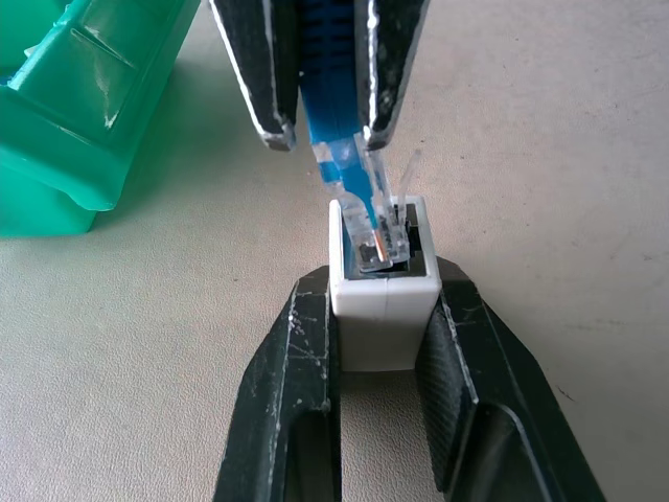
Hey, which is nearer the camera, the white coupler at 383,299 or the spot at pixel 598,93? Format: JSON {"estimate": "white coupler at 383,299"}
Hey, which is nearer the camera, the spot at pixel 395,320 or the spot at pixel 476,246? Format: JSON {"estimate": "spot at pixel 395,320"}
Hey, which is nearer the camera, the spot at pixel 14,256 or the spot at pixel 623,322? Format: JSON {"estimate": "spot at pixel 623,322"}
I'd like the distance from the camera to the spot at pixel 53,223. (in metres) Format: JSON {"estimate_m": 0.112}
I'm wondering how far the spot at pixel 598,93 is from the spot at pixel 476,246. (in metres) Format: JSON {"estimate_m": 0.077}
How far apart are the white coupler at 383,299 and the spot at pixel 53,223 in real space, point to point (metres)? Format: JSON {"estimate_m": 0.097}
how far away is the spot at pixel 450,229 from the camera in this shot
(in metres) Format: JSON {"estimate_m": 0.107}
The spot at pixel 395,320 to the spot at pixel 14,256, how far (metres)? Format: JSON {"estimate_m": 0.110}
